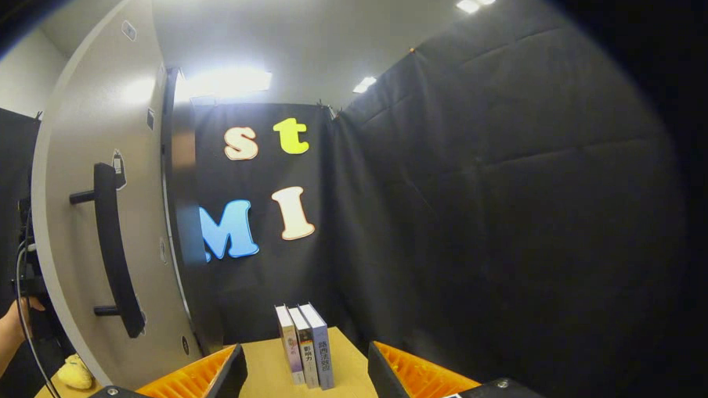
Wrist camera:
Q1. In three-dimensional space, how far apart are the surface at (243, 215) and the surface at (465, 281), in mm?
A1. It comes to 939 mm.

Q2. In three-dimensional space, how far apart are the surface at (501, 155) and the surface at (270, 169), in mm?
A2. It comes to 941 mm.

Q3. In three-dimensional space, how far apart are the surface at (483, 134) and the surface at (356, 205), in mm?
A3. It comes to 663 mm.

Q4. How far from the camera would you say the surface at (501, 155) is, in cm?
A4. It's 75.8 cm away.

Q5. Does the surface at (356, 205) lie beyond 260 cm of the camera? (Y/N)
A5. N.

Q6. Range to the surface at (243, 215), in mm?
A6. I'd estimate 975 mm.

